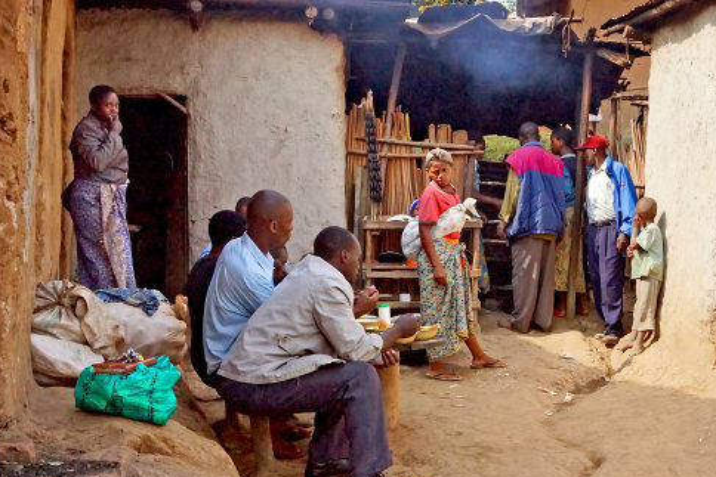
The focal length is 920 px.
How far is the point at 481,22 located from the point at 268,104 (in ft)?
7.61

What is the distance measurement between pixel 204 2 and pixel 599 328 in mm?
5180

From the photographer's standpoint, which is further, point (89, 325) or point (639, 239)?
point (639, 239)

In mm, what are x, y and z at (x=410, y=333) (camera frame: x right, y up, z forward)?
(288, -519, 5049)

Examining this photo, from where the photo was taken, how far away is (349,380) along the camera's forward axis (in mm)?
4470

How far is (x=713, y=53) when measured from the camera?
24.2 feet

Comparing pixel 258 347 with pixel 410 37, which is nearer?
pixel 258 347

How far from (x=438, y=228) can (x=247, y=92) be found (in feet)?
8.42

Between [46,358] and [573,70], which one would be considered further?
[573,70]

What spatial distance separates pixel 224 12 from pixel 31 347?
16.6ft

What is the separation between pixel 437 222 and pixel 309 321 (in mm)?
3291

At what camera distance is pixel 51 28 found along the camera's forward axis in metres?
6.16

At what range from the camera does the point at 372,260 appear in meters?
8.97

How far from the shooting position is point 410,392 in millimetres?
7317

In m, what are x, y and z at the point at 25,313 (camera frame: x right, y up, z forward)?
(-1.62, -0.37, 4.55)

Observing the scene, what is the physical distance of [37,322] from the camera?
4.94 m

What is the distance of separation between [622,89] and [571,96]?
2.01 ft

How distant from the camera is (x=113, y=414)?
4327 mm

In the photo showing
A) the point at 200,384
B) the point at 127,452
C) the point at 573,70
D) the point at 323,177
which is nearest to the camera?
the point at 127,452

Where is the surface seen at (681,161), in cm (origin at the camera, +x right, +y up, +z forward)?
(277, 66, 787)

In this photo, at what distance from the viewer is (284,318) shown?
180 inches

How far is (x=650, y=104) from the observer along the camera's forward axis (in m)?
8.66

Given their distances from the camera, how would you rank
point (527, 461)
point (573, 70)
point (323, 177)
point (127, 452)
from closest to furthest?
point (127, 452)
point (527, 461)
point (323, 177)
point (573, 70)
